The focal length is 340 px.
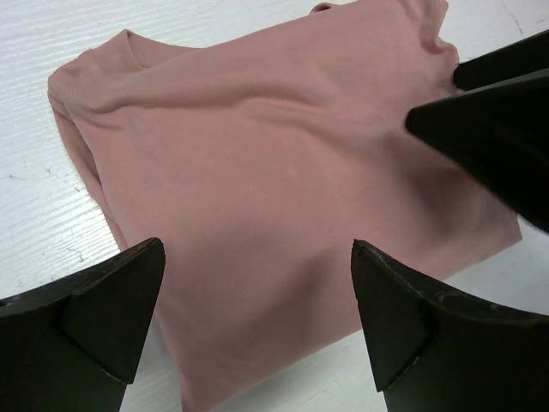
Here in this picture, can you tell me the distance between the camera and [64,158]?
196 millimetres

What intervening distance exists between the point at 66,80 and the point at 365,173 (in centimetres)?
18.8

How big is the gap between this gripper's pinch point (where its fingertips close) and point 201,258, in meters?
0.05

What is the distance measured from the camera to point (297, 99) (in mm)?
202

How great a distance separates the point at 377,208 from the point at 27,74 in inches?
8.79

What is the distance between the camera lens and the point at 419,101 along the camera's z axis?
22.1 centimetres

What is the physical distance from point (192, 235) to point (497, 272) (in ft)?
0.83

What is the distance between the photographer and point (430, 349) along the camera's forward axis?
75 millimetres

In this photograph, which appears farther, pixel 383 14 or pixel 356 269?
pixel 383 14

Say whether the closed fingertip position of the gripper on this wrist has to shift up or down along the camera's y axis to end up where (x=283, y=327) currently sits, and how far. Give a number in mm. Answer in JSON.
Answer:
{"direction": "down", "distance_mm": 50}

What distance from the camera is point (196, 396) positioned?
17.6 centimetres

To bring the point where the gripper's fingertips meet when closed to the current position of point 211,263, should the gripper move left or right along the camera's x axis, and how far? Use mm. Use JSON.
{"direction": "left", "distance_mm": 26}

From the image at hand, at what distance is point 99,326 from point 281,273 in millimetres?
112

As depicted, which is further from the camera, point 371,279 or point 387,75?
point 387,75

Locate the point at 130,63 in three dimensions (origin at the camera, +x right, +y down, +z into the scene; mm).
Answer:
(-87, -92, 211)

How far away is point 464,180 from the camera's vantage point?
8.43 inches

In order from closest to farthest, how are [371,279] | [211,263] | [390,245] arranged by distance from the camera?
[371,279]
[211,263]
[390,245]

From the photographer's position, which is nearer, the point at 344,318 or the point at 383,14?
the point at 344,318

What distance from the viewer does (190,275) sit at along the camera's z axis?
0.18m

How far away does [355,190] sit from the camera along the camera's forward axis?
20.8cm

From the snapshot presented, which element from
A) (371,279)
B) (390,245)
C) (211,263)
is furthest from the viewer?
(390,245)

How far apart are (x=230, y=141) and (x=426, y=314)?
146 mm

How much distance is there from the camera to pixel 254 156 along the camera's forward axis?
0.20 m

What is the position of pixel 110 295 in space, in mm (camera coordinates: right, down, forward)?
(-47, 26, 100)

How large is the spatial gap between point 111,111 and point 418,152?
0.607 feet

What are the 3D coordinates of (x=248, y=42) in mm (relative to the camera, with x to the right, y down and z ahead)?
(-12, -100, 200)

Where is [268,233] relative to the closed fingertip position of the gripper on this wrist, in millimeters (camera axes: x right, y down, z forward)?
(6, -3, 44)
